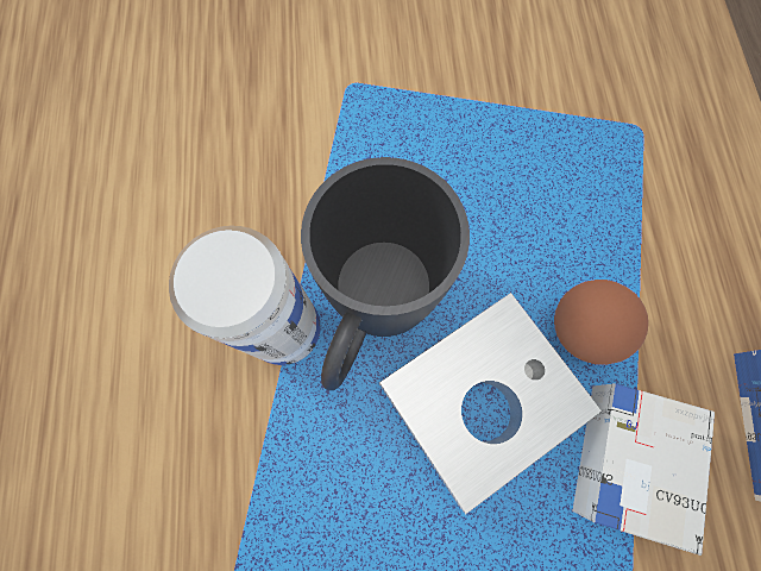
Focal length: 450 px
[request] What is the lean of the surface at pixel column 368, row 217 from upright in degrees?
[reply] 4°
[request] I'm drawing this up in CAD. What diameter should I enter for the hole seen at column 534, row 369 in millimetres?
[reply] 14 millimeters
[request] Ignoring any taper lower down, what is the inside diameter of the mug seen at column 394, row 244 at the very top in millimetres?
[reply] 79 millimeters
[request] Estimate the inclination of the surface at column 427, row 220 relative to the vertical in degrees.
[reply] 3°
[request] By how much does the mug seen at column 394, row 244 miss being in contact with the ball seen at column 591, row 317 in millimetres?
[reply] 79 millimeters
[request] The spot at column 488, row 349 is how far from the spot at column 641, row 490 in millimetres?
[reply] 121 millimeters
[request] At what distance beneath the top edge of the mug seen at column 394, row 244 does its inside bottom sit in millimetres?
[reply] 104 millimeters
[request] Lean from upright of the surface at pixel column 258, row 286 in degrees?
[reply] 90°
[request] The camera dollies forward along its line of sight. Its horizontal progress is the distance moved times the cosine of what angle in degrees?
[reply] 75°
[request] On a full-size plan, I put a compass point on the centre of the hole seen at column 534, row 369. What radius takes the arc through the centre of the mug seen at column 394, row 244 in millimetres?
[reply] 117 millimeters
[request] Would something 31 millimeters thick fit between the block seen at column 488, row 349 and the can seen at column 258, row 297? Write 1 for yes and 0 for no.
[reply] 1
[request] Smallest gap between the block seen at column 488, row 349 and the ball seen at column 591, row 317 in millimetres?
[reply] 8 millimeters
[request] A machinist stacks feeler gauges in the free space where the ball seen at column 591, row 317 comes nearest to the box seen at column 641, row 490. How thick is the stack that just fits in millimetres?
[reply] 12 millimeters
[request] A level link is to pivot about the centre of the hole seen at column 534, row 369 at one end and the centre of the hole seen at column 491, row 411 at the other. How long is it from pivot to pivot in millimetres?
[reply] 40 millimeters
